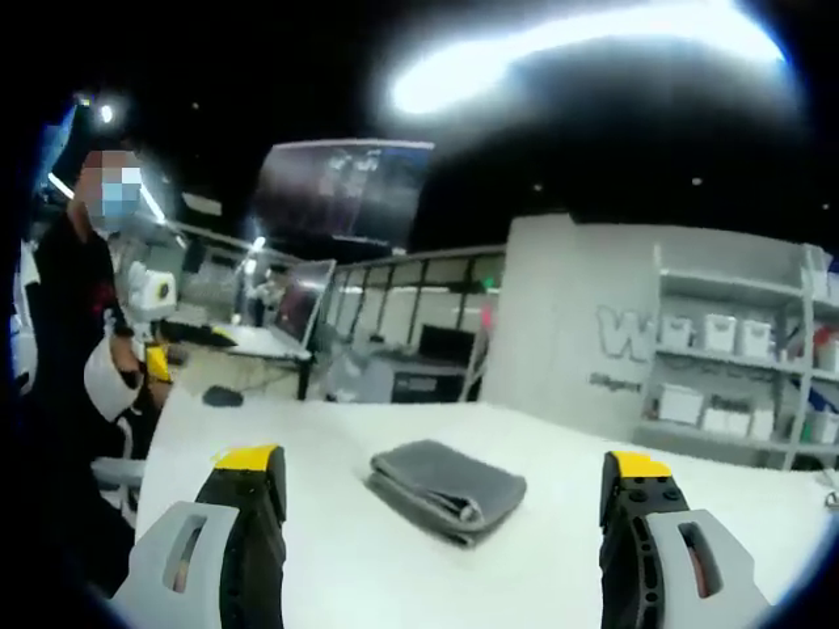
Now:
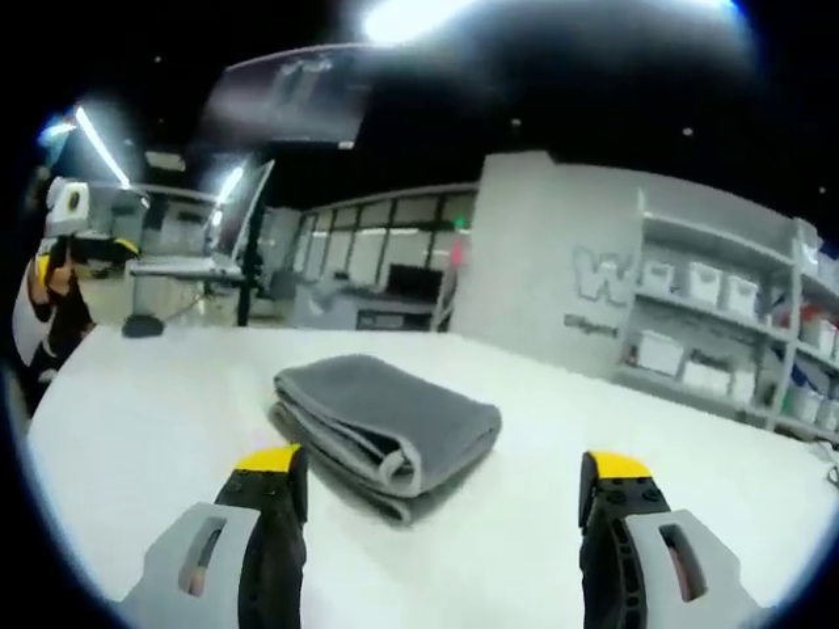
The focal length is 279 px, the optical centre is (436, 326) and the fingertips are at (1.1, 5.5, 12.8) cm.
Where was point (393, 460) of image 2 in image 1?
[467, 511]
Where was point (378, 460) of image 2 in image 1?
[456, 512]
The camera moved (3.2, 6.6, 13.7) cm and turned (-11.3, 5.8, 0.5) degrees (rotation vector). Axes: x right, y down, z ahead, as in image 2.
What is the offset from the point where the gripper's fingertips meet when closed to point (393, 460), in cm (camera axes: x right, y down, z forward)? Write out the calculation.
Match in image 1: (467, 511)
Lens distortion: too large to triangulate
Depth by eye ≈ 14.8 cm
Right of the camera ≈ -2.5 cm
Down from the camera ≈ 7.9 cm
From the fingertips = (right, down, depth) − fingertips = (-2.5, 7.9, 14.8) − (1.1, 5.5, 12.8) = (-3.6, 2.4, 2.0) cm
Is that point where the fingertips would close? no
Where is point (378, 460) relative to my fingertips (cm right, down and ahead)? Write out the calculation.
Match in image 1: (456, 512)
Lens distortion: too large to triangulate
Depth by eye ≈ 17.2 cm
Right of the camera ≈ -4.0 cm
Down from the camera ≈ 9.2 cm
From the fingertips = (right, down, depth) − fingertips = (-4.0, 9.2, 17.2) − (1.1, 5.5, 12.8) = (-5.1, 3.7, 4.4) cm
Is that point where the fingertips would close? no
